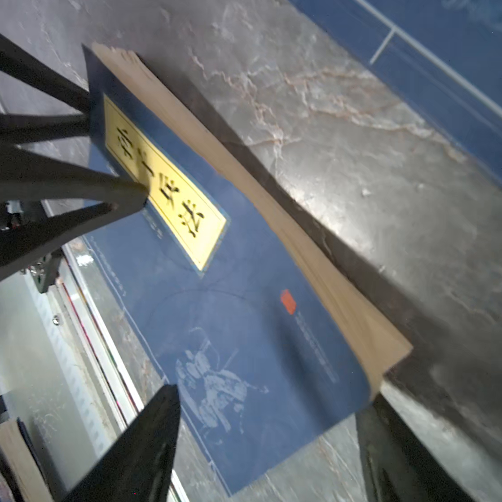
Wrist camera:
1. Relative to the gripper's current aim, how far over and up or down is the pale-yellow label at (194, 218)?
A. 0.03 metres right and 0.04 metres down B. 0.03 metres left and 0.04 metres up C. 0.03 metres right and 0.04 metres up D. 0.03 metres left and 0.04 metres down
B. 0.03 metres left and 0.04 metres up
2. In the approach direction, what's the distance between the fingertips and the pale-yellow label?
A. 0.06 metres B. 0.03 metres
A. 0.06 metres
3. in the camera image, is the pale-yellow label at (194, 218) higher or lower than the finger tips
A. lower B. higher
B. higher
